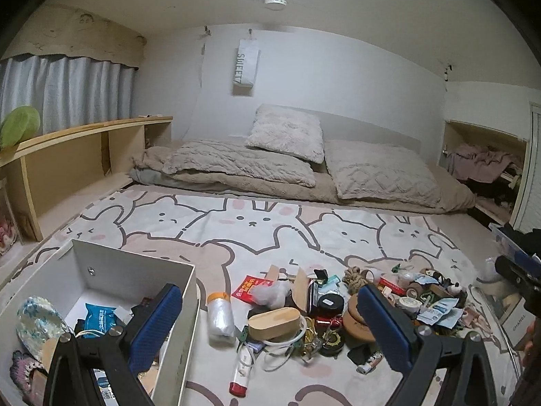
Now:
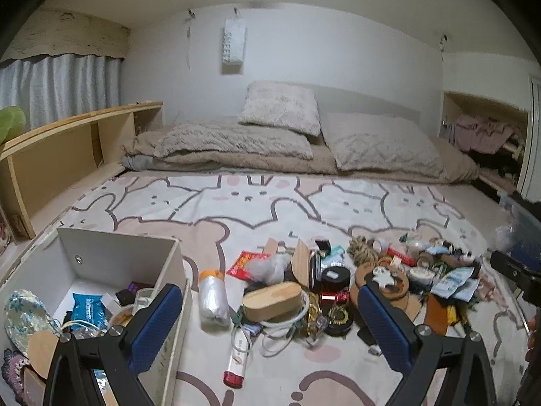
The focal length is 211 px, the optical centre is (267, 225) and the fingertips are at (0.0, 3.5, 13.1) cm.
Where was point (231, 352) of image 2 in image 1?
[236, 366]
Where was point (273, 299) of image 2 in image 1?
[275, 321]
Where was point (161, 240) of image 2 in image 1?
[178, 264]
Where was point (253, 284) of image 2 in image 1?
[257, 307]
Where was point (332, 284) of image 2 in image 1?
[327, 310]
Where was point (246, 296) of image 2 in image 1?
[251, 318]
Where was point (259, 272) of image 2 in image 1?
[263, 297]
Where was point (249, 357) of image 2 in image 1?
[252, 371]
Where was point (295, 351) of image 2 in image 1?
[292, 367]
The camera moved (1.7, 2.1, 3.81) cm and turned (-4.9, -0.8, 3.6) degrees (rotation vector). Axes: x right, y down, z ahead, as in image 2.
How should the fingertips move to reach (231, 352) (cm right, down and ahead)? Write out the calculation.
Same point in image 1: (236, 366)
Lens distortion: too large to triangulate
Estimated depth ≈ 23.4 cm
Right of the camera ≈ -4.7 cm
Down from the camera ≈ 16.4 cm
Offset = (right, down, depth) - fingertips = (-4.7, 16.4, 23.4) - (0.0, 3.5, 13.1) = (-4.7, 12.9, 10.3) cm
Between the fingers? no
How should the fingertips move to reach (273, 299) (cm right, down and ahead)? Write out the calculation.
Same point in image 1: (275, 321)
Lens distortion: too large to triangulate
Estimated depth ≈ 27.1 cm
Right of the camera ≈ 0.8 cm
Down from the camera ≈ 9.9 cm
Offset = (right, down, depth) - fingertips = (0.8, 9.9, 27.1) - (0.0, 3.5, 13.1) = (0.8, 6.4, 14.0) cm
Between the fingers? no
